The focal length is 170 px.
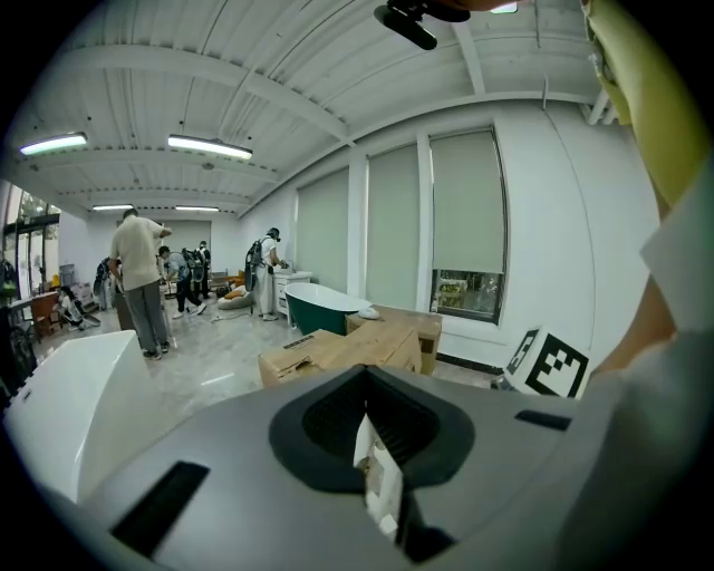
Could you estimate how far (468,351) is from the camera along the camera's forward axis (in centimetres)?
148.9

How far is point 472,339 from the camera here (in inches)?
57.24

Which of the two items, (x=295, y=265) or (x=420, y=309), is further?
(x=295, y=265)

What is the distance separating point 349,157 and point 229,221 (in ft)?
16.230

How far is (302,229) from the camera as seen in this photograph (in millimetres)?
3101

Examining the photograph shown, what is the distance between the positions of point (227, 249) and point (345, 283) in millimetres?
4906

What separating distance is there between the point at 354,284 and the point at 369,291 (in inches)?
9.47

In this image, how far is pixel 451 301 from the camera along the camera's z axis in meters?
1.817

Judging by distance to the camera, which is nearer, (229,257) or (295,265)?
(295,265)

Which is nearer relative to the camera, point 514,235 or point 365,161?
point 514,235

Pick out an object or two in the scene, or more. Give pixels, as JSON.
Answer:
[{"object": "pale scrap", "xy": [379, 474]}]

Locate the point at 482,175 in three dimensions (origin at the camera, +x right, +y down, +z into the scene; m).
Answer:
(1.264, -1.133, 1.344)

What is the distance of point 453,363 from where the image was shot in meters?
1.564

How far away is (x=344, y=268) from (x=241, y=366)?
184.8 centimetres

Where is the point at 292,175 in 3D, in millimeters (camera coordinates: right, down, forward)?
(-1291, -2078, 2762)

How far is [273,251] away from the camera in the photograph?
8.713ft

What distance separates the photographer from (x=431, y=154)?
1605 millimetres

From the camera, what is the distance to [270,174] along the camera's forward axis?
2827mm
